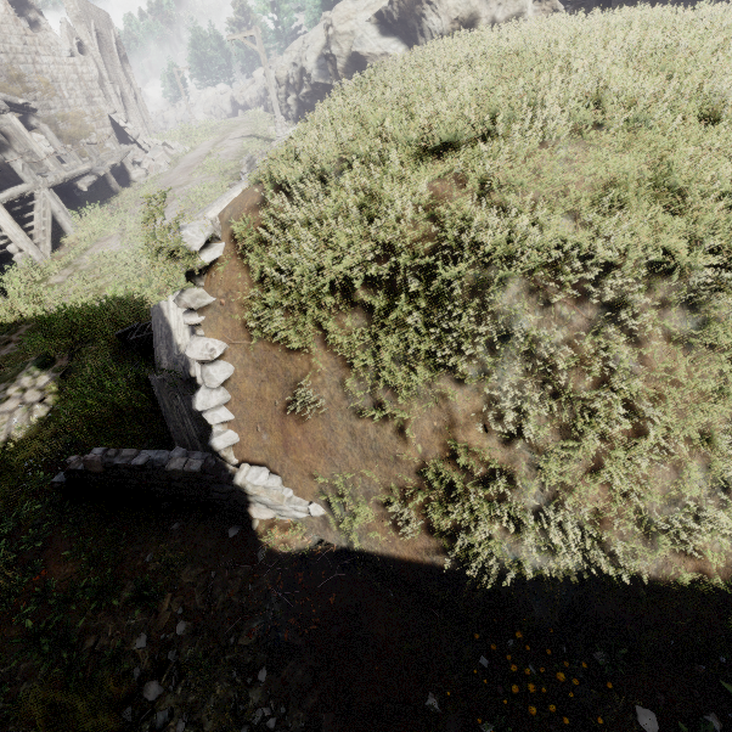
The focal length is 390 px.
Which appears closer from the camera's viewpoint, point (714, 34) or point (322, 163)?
point (322, 163)

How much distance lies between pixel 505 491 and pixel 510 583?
773mm

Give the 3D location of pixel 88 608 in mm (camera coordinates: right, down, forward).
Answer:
(-2903, 2526, 4104)

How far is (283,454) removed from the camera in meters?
4.15

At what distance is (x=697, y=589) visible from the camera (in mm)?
2722

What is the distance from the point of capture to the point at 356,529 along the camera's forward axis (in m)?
3.95

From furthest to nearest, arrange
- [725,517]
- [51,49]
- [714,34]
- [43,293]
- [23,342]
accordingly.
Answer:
[51,49] > [43,293] > [23,342] > [714,34] > [725,517]

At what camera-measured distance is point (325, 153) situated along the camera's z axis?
317 cm

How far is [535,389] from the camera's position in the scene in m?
2.96

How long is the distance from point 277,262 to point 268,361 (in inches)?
39.4

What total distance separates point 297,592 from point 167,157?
2544 centimetres

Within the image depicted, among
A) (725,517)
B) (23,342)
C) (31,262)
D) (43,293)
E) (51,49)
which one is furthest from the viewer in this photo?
(51,49)

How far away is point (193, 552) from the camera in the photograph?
4.35 m

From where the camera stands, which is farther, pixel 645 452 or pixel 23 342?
pixel 23 342

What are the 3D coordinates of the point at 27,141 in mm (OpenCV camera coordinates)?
(-14121, -9372, 15911)

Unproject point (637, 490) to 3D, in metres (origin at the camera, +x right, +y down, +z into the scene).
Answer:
(1.94, 0.89, 2.82)

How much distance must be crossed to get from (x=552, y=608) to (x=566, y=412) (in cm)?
158

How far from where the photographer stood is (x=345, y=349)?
3.35 metres

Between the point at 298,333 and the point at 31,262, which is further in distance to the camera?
the point at 31,262

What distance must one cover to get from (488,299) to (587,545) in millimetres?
1916

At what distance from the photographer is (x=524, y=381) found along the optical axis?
9.74 ft

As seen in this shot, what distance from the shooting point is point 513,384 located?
9.81ft

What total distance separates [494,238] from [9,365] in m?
9.73
